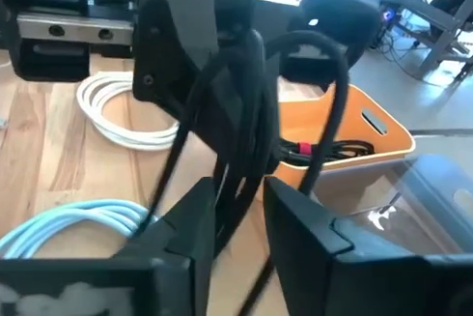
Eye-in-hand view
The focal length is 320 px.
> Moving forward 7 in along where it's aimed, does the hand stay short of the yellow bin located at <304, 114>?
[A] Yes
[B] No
A
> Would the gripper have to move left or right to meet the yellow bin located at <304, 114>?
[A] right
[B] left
A
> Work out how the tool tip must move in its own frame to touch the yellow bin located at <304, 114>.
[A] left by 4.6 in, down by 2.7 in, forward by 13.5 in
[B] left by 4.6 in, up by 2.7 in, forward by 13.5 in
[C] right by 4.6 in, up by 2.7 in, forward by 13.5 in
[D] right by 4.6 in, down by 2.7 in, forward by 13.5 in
D
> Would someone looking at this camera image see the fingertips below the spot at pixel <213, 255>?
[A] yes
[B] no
B
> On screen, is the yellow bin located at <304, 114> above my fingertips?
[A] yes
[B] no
A
